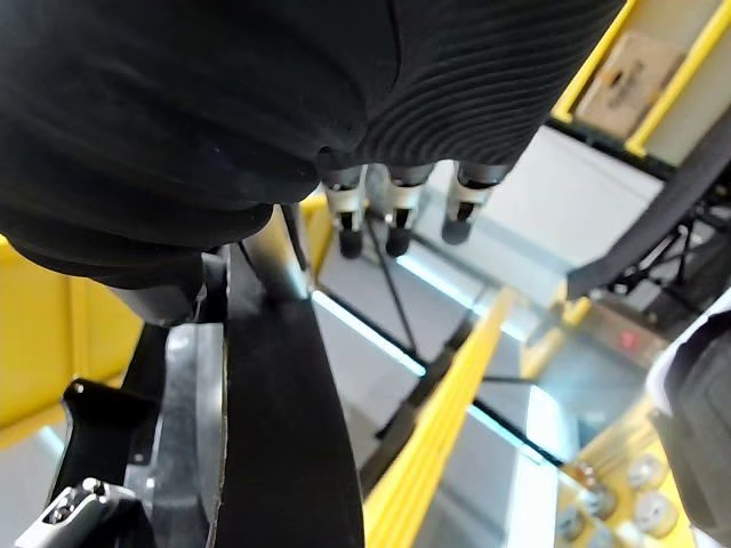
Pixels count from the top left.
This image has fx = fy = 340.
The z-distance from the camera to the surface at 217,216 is 0.062 meters.
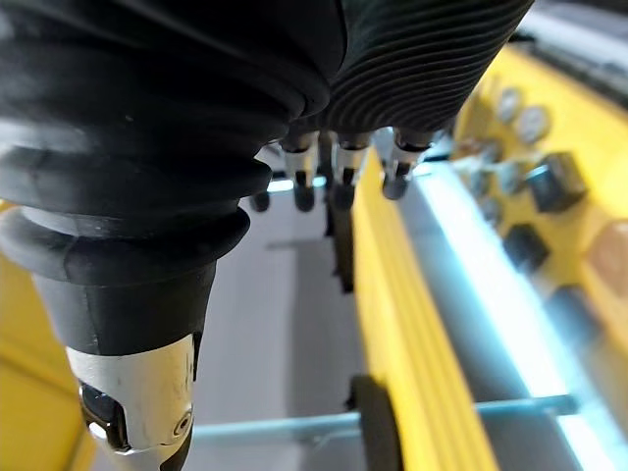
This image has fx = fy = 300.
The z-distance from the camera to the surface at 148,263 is 0.053 meters.
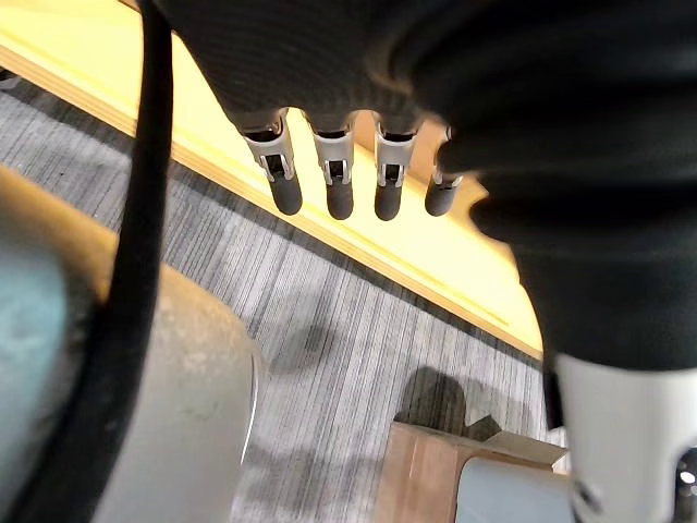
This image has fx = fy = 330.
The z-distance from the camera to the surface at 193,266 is 0.502 meters.
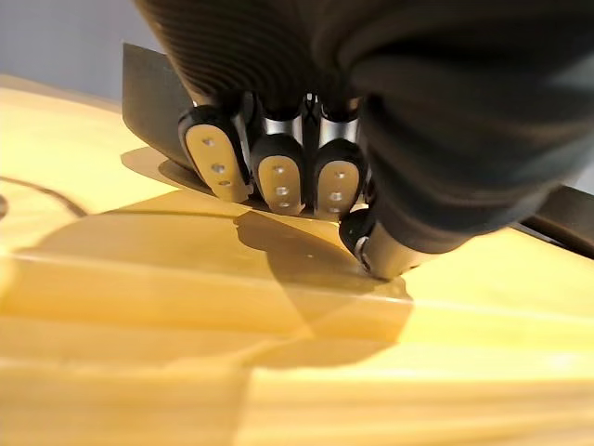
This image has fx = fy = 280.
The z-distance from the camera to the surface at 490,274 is 0.151 meters.
